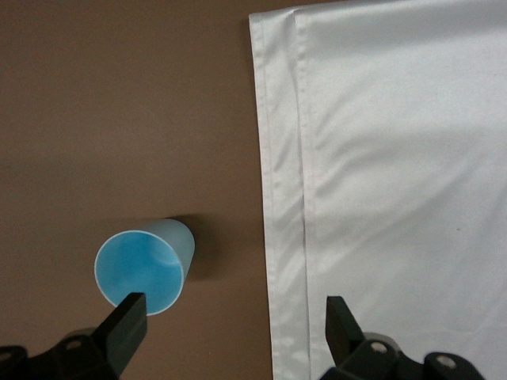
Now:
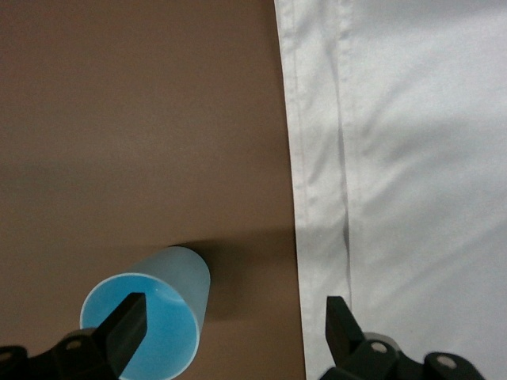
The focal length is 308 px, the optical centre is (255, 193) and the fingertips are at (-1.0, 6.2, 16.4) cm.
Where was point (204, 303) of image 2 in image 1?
[188, 258]
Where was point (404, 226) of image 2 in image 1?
[348, 205]
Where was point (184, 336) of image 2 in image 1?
[172, 282]
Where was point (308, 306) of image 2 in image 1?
[272, 269]
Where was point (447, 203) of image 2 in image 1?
[381, 189]
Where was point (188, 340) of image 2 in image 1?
[176, 285]
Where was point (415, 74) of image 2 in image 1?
[357, 88]
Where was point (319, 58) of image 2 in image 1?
[283, 73]
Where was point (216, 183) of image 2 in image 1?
[201, 168]
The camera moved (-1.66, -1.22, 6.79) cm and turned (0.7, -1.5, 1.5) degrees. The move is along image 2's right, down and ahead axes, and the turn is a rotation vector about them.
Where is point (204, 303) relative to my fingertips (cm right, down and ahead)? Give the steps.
In image 1: (188, 258)
Lens distortion: small
Without the rotation = (188, 258) rotated by (-0.7, 1.5, -1.5) degrees = (198, 263)
Shift in y = 263 − 303 = -40 px
Pixels from centre = 263 − 193 = 70 px
Depth = (focal length × move down − pixels from centre × move ahead) / shift = (308 × (-1.22) − 70 × 6.79) / (-40) = (-375.76 − 475.3) / (-40) = -851.06 / (-40) = 21.3 cm
Right of the camera = (x − centre x) × depth / focal length = (204 − 255) × 21.3 / 308 = -3.5 cm
Down from the camera = (y − centre y) × depth / focal length = (303 − 193) × 21.3 / 308 = 7.6 cm
Offset = (right, down, depth) − fingertips = (-3.5, 7.6, 21.3) − (-1.0, 6.2, 16.4) = (-2.5, 1.4, 4.9) cm
Between the fingers? no
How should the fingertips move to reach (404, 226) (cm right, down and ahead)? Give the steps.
In image 1: (348, 205)
Lens distortion: small
Without the rotation = (348, 205) rotated by (-0.7, 1.5, -1.5) degrees = (357, 206)
Shift in x = 357 − 404 = -47 px
Pixels from centre = 357 − 255 = 102 px
Depth = (focal length × move right − pixels from centre × move ahead) / shift = (308 × (-1.66) − 102 × 6.79) / (-47) = (-511.28 − 692.58) / (-47) = -1203.86 / (-47) = 25.6 cm
Right of the camera = (x − centre x) × depth / focal length = (404 − 255) × 25.6 / 308 = 12.4 cm
Down from the camera = (y − centre y) × depth / focal length = (226 − 193) × 25.6 / 308 = 2.7 cm
Offset = (right, down, depth) − fingertips = (12.4, 2.7, 25.6) − (-1.0, 6.2, 16.4) = (13.4, -3.5, 9.2) cm
Between the fingers? no
